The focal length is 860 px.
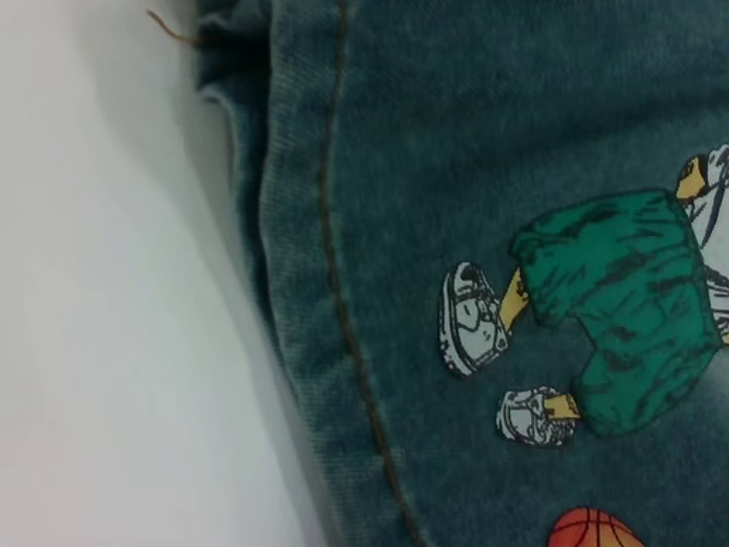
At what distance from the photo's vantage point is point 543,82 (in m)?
0.199

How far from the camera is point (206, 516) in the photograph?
0.161 metres

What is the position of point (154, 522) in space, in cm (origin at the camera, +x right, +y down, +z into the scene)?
(-3.8, 4.5, 15.6)

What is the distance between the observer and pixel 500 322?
197 millimetres

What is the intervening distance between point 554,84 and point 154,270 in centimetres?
10.2

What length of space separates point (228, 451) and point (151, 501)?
17 millimetres

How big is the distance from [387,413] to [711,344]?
10.5 centimetres

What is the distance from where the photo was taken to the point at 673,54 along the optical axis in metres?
0.224

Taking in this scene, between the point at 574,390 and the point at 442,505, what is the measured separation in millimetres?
48

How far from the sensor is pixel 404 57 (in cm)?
17.4

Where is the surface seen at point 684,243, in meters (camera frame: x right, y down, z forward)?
(0.085, -0.008, 0.230)

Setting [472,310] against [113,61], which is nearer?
[113,61]

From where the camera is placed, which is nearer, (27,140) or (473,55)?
(27,140)

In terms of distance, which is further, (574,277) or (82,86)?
(574,277)

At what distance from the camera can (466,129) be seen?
0.188 meters

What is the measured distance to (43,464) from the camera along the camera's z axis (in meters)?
0.148

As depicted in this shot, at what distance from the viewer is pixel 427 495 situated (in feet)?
0.588

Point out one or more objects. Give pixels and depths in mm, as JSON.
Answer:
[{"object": "hem", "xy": [324, 300], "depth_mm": 171}, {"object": "printed player", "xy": [633, 300], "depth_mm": 219}]
